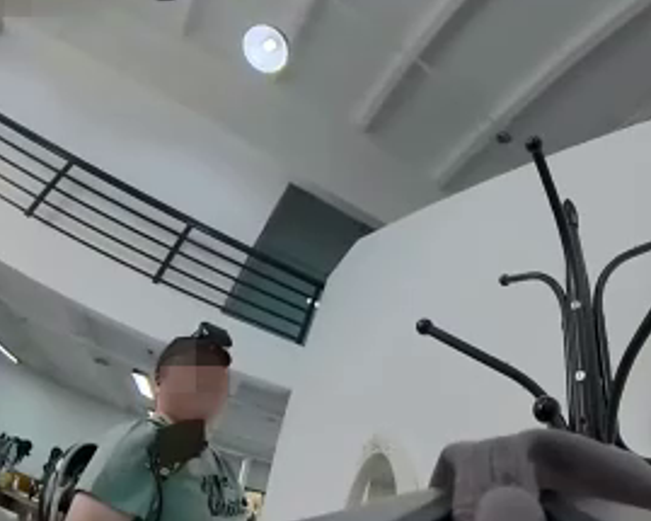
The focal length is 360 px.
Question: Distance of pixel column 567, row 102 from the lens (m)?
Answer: It's 3.80m away.

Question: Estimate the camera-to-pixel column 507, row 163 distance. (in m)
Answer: Around 4.86m.

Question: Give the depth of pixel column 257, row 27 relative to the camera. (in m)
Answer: Estimated at 4.02m.

